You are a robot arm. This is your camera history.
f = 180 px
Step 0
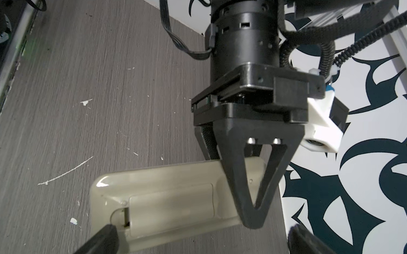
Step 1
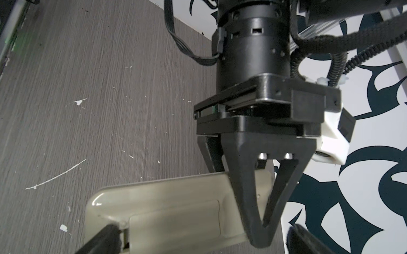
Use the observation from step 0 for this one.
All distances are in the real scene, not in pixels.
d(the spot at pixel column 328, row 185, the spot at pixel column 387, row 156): 0.160 m
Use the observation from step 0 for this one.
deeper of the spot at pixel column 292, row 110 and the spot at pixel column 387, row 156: the spot at pixel column 387, row 156
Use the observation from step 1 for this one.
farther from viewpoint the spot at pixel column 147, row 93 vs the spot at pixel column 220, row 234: the spot at pixel column 147, row 93
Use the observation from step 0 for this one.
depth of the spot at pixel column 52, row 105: 0.312 m
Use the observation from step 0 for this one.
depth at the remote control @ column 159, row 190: 0.119 m
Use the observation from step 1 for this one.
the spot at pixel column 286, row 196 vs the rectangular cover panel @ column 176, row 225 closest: the rectangular cover panel @ column 176, row 225
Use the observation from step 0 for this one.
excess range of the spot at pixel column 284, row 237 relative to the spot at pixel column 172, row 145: 0.151 m
